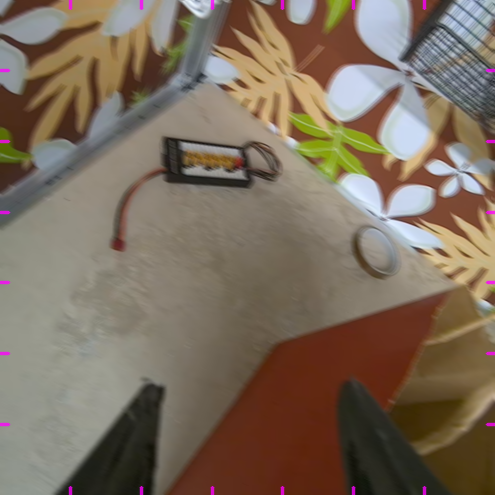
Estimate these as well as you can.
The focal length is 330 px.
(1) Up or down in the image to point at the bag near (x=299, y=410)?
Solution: down
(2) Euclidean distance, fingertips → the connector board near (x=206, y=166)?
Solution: 44.3 centimetres
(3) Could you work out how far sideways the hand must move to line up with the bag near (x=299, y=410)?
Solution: right 2.9 centimetres
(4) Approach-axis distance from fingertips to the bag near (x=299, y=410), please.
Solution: 8.4 centimetres
